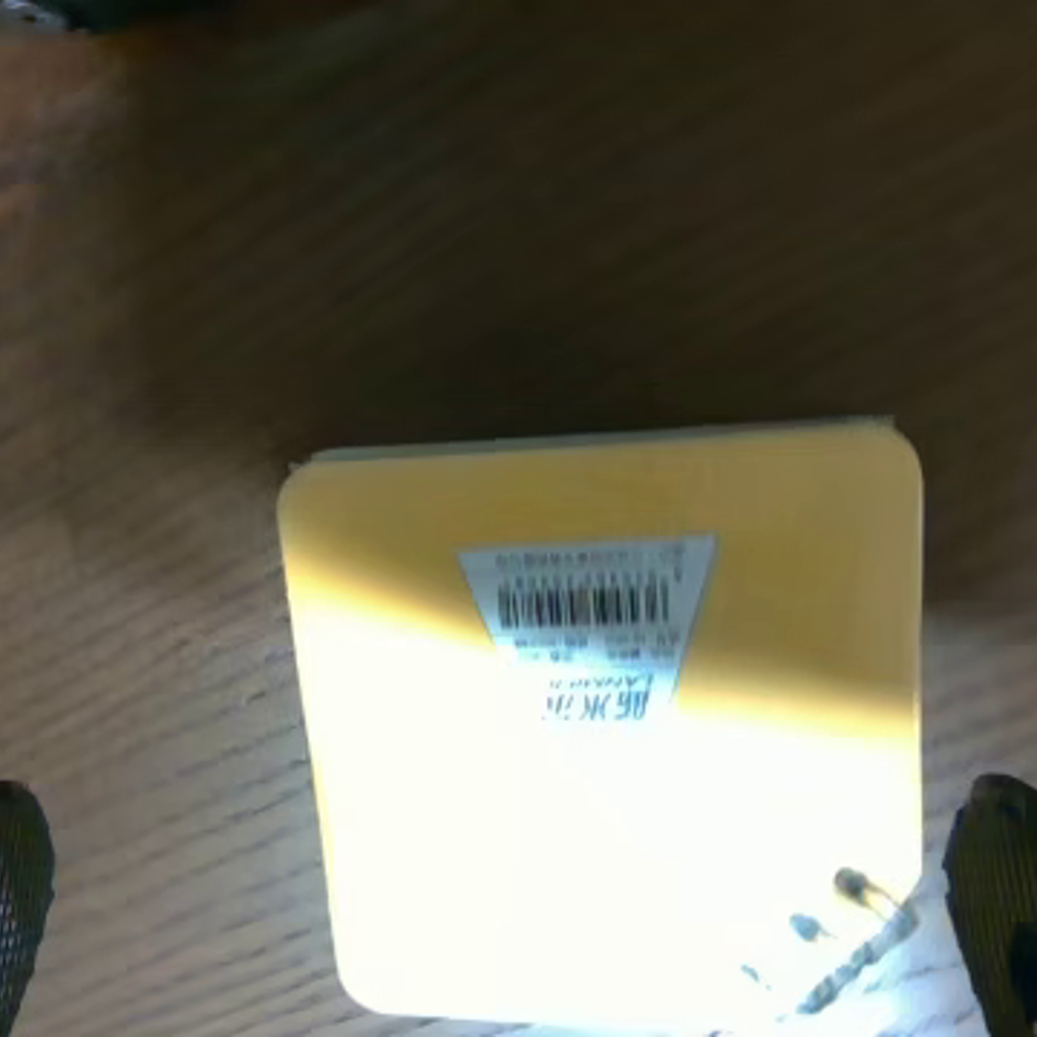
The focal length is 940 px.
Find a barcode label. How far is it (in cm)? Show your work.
Position in the image: (589, 606)
Edge pixels: (587, 545), (597, 723)
Apparent size = sqrt((597 - 587)^2 + (723 - 545)^2) = 178 px
Actual size: about 2.3 cm
Distance from the camera = focal length * actual size / apparent size = 940 * 2.3 / 178 = 12.1 cm
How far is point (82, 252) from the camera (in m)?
0.13
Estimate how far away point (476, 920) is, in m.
0.13
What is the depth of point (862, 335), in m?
0.12
